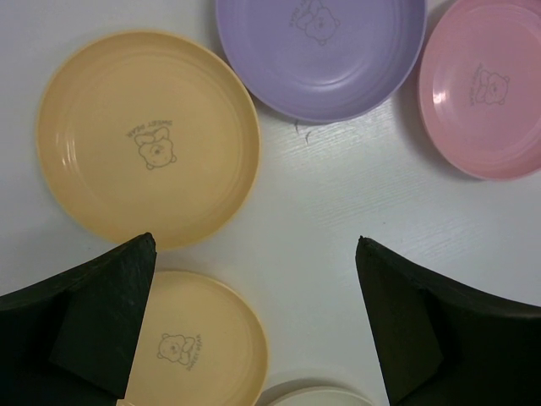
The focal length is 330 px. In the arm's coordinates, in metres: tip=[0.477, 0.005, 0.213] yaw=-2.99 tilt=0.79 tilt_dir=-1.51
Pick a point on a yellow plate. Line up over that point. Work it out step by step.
Yellow plate: pixel (148, 152)
Going straight down, the gripper lands at: (248, 204)
Error right in the picture: about -0.096 m
Error up in the picture: about 0.053 m
Picture right, in the arm's axes = (cos(yaw), sin(yaw)) = (cos(-2.99), sin(-2.99)) = (-0.989, -0.151)
Picture up, in the arm's axes = (-sin(yaw), cos(yaw)) = (0.151, -0.989)
Move = error right * picture right + error up * picture up = -0.096 * (-0.989, -0.151) + 0.053 * (0.151, -0.989) = (0.103, -0.038) m
New position = tip + move = (0.477, 0.005) + (0.103, -0.038) = (0.580, -0.033) m
Distance to move = sqrt(0.103^2 + (-0.038)^2) = 0.110 m
Lined up to begin with (within 0.02 m)? 0.110 >= 0.02, so no
